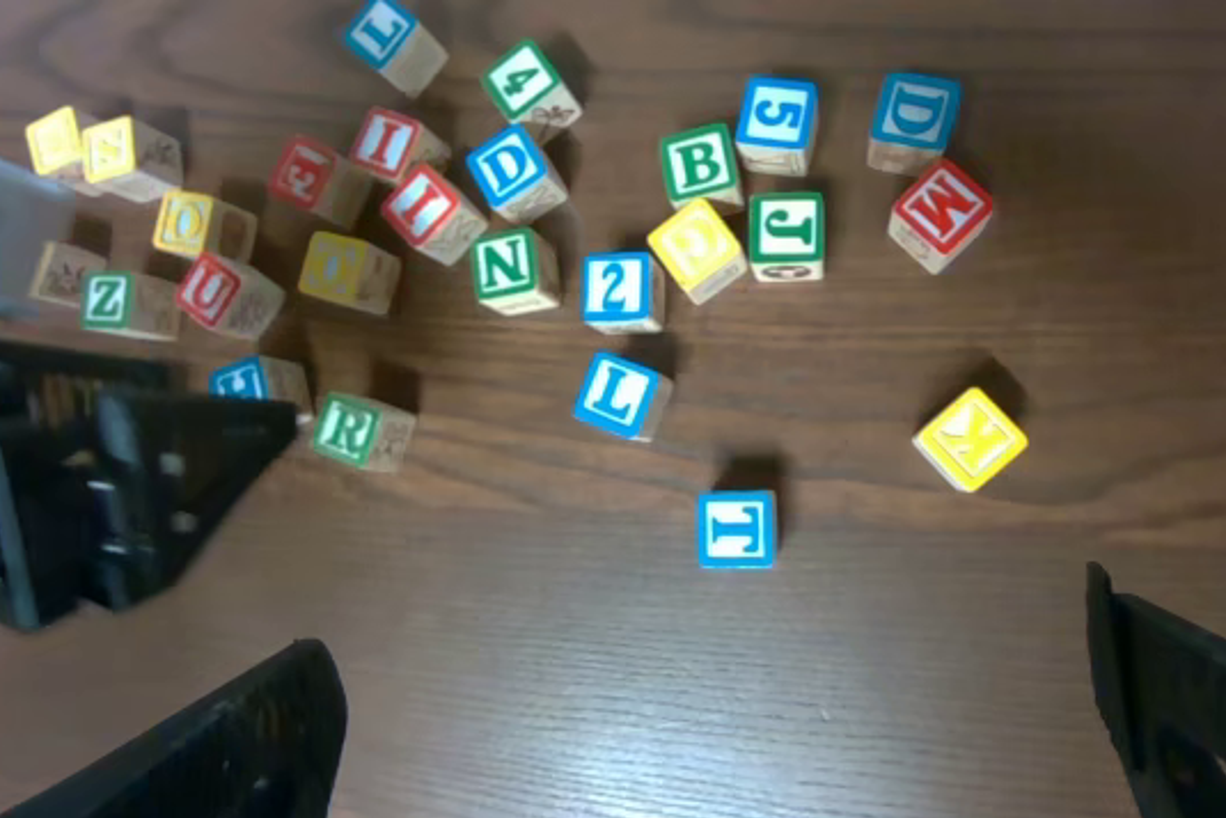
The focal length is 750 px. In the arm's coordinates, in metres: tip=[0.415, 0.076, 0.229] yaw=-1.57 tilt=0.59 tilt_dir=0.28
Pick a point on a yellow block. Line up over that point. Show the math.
Yellow block: pixel (695, 244)
Where the gripper would land: (792, 563)
Error right in the image ~ -0.037 m
Error up in the image ~ 0.135 m
Image right, in the arm's axes = (cos(yaw), sin(yaw)) = (cos(-1.57), sin(-1.57)) = (0.001, -1.000)
Image up, in the arm's axes = (-sin(yaw), cos(yaw)) = (1.000, 0.001)
Move = error right * image right + error up * image up = -0.037 * (0.001, -1.000) + 0.135 * (1.000, 0.001) = (0.135, 0.037) m
New position = tip + move = (0.415, 0.076) + (0.135, 0.037) = (0.550, 0.113) m
Distance to move = sqrt(0.135**2 + 0.037**2) = 0.140 m
Lined up before the move (within 0.02 m)? 0.140 >= 0.02, so no
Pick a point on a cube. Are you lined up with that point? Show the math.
Cube: pixel (624, 392)
Where the gripper would land: (792, 563)
Error right in the image ~ -0.068 m
Error up in the image ~ 0.072 m
Image right, in the arm's axes = (cos(yaw), sin(yaw)) = (cos(-1.57), sin(-1.57)) = (0.001, -1.000)
Image up, in the arm's axes = (-sin(yaw), cos(yaw)) = (1.000, 0.001)
Move = error right * image right + error up * image up = -0.068 * (0.001, -1.000) + 0.072 * (1.000, 0.001) = (0.072, 0.068) m
New position = tip + move = (0.415, 0.076) + (0.072, 0.068) = (0.487, 0.144) m
Distance to move = sqrt(0.072**2 + 0.068**2) = 0.099 m
Lined up (within 0.02 m)? 0.099 >= 0.02, so no
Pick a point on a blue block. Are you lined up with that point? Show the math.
Blue block: pixel (915, 115)
Where the gripper would land: (792, 563)
Error right in the image ~ 0.054 m
Error up in the image ~ 0.183 m
Image right, in the arm's axes = (cos(yaw), sin(yaw)) = (cos(-1.57), sin(-1.57)) = (0.001, -1.000)
Image up, in the arm's axes = (-sin(yaw), cos(yaw)) = (1.000, 0.001)
Move = error right * image right + error up * image up = 0.054 * (0.001, -1.000) + 0.183 * (1.000, 0.001) = (0.183, -0.054) m
New position = tip + move = (0.415, 0.076) + (0.183, -0.054) = (0.598, 0.022) m
Distance to move = sqrt(0.183**2 + (-0.054)**2) = 0.191 m
Lined up (within 0.02 m)? 0.191 >= 0.02, so no
